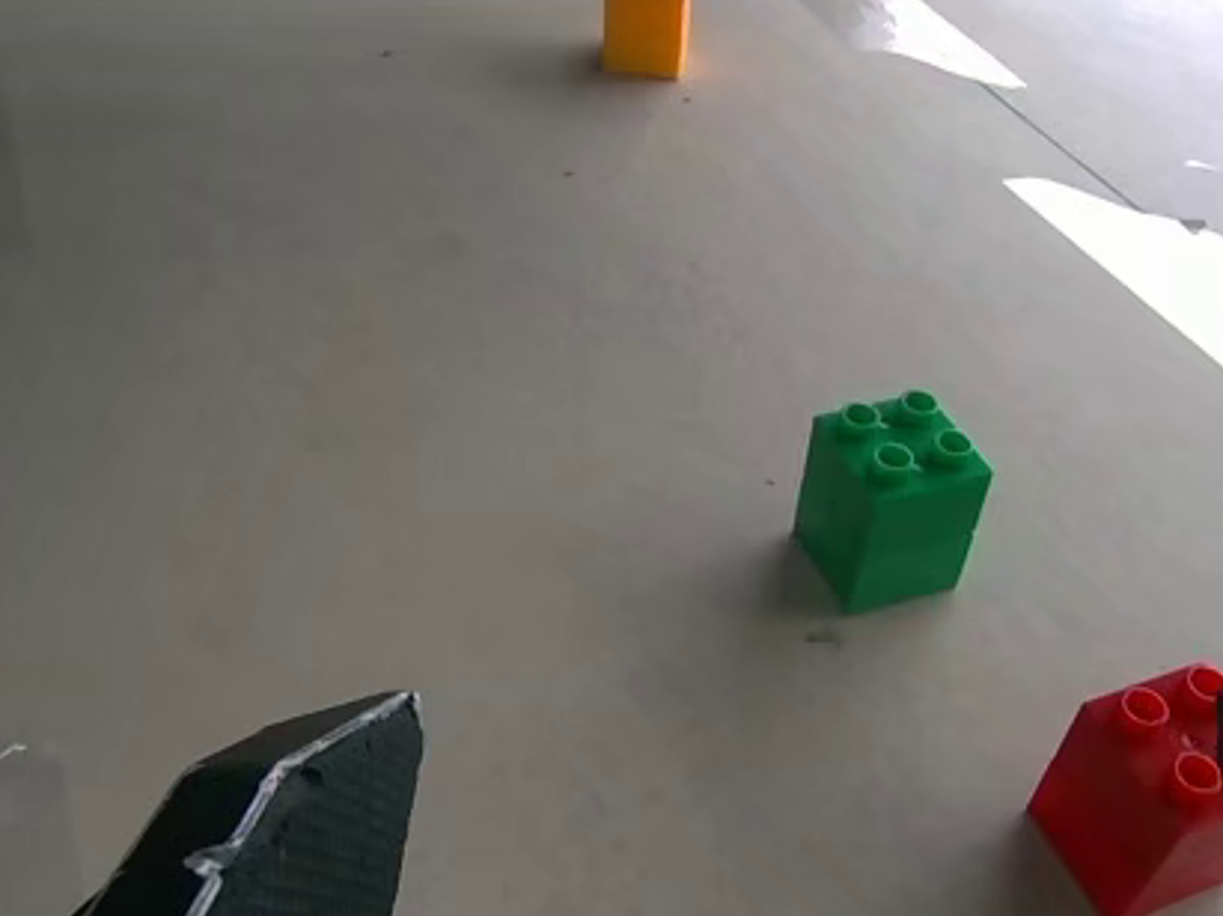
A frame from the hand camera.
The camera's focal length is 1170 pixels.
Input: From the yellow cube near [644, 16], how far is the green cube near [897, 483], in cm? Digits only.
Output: 27.6
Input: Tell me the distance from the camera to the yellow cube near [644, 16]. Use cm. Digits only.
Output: 43.5
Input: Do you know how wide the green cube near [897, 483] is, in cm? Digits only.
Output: 4.8
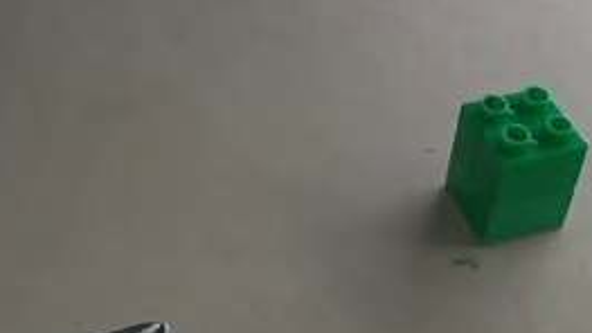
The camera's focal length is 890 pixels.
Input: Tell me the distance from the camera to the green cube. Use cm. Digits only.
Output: 26.6
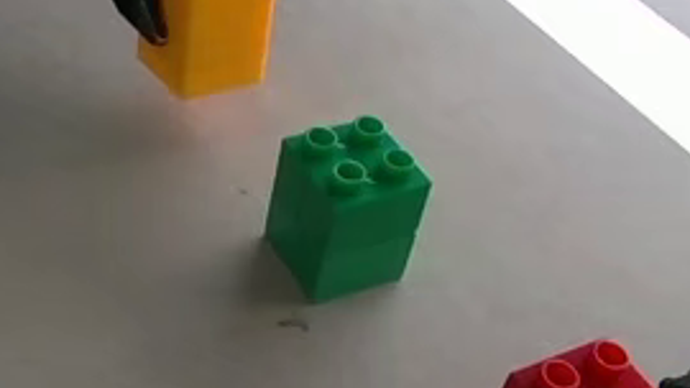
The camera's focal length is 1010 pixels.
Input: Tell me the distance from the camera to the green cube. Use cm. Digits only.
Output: 25.9
